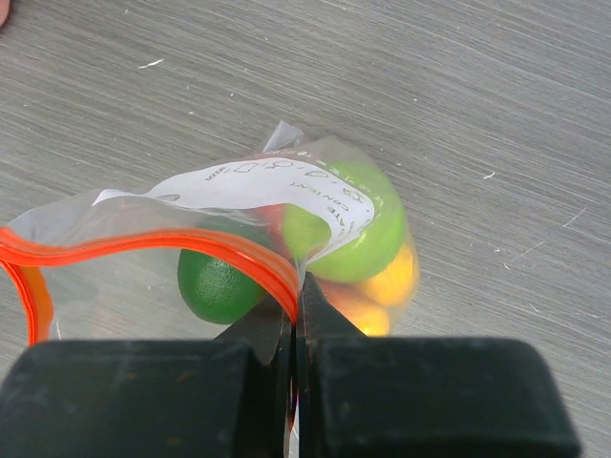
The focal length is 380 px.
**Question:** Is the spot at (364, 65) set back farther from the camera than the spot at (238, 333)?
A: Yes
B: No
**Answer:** A: Yes

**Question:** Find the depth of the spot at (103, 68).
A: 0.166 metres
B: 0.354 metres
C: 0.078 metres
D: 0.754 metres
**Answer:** B: 0.354 metres

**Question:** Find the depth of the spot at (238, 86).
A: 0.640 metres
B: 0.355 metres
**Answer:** B: 0.355 metres

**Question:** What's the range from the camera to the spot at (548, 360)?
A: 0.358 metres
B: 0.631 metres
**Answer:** A: 0.358 metres

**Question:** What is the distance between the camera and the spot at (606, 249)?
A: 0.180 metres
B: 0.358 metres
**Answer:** B: 0.358 metres

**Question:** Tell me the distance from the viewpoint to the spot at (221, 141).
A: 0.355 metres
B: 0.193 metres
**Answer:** A: 0.355 metres

